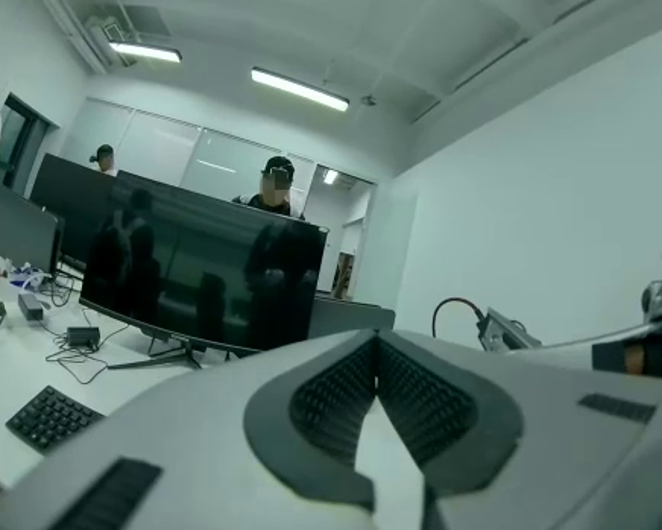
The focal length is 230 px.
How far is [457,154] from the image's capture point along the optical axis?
5.745ft

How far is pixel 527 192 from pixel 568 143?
0.400 m

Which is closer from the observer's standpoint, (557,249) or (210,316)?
(210,316)

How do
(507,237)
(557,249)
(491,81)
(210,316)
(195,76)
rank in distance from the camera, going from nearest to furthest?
1. (210,316)
2. (557,249)
3. (507,237)
4. (491,81)
5. (195,76)

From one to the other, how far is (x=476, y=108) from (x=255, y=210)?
2.614m

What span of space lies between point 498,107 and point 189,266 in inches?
102.92

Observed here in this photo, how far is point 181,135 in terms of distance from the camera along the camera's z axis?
8.525 ft

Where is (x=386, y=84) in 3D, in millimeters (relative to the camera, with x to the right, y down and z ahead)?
(697, -2526, 2514)

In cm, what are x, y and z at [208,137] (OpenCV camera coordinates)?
(-171.5, -161.6, 267.9)

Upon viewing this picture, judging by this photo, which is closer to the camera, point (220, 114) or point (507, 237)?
point (507, 237)

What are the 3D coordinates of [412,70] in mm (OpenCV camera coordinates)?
(913, -2355, 2031)

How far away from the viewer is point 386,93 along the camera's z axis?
2707 millimetres

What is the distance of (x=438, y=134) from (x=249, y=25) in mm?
2908

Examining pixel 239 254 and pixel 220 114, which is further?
pixel 220 114

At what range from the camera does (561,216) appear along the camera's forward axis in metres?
0.844

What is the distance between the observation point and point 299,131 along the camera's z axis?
2.867 m

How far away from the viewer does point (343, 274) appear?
3515 mm

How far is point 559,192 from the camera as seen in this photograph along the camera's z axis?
2.760ft

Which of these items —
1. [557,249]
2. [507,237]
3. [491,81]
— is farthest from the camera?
[491,81]

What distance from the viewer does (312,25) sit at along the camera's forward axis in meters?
1.756

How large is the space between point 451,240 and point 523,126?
42.14 inches

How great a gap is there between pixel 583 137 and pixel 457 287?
1341mm

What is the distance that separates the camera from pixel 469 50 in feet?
4.927
